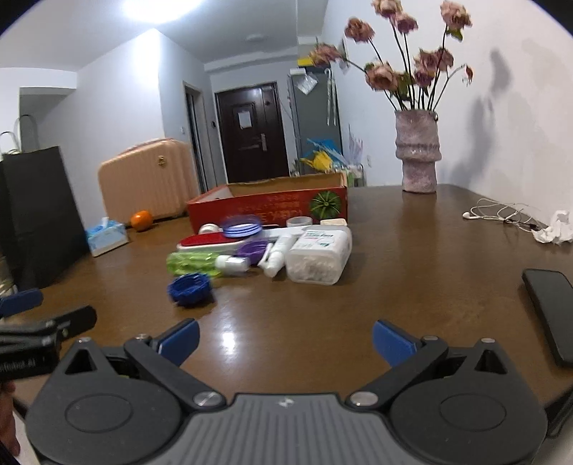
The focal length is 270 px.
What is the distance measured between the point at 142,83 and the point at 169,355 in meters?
3.398

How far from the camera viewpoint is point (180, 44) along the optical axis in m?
2.671

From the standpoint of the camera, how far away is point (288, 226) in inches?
17.90

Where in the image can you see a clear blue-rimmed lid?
(239, 226)

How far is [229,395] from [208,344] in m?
0.068

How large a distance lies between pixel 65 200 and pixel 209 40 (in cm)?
382.7

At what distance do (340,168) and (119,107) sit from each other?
267.4 cm

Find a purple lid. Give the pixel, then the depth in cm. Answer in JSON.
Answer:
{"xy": [252, 249], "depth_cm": 38.2}

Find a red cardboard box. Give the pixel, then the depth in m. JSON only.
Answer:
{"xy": [266, 209], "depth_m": 0.490}

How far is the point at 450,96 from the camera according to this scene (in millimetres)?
655

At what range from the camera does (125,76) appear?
2.201 m

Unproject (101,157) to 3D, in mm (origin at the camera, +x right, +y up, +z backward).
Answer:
(-2330, 1247, -2595)

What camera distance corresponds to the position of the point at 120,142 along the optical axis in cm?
253.6

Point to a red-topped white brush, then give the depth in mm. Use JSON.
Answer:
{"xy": [211, 243], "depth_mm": 409}

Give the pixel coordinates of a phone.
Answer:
(551, 311)

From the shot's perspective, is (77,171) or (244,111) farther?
(244,111)

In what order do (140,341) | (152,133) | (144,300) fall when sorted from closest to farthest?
(140,341) < (144,300) < (152,133)

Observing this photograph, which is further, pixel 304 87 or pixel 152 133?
pixel 304 87

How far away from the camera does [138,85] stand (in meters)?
2.271

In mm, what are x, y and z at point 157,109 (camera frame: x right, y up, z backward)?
(-1467, 1664, -2418)

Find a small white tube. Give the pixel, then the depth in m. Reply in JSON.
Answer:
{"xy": [277, 252], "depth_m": 0.347}

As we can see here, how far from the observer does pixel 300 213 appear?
0.491m

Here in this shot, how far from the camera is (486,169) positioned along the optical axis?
58.6 centimetres
